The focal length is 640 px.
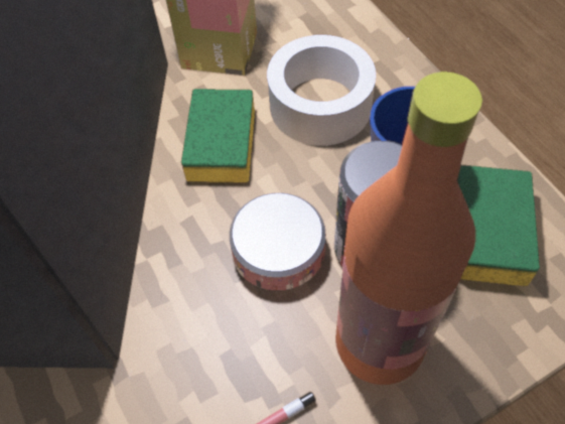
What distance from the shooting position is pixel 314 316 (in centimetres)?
55.2

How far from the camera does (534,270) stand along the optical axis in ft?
1.747

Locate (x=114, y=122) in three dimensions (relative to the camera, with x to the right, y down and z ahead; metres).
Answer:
(-0.135, -0.072, 0.518)

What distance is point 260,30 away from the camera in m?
0.740

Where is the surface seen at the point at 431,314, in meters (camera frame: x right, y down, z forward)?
(0.094, 0.065, 0.405)

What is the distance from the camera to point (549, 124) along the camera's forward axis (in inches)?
68.01

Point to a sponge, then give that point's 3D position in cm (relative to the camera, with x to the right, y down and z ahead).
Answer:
(501, 225), at (19.0, 1.1, 55.5)

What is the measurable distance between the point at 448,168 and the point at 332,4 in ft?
1.667

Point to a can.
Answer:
(277, 241)

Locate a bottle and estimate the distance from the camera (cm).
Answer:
(409,239), 34.3 cm

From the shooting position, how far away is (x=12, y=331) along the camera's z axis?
1.532ft

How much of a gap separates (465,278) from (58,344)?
0.341 m

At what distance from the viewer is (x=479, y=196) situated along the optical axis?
0.571 meters

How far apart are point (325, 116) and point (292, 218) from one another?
0.112m

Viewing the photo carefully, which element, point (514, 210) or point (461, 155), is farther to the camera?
point (514, 210)

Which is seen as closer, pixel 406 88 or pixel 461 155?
pixel 461 155

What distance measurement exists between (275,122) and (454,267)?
0.342 m

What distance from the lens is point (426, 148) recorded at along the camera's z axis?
0.968 feet

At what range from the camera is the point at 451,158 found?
0.983 feet
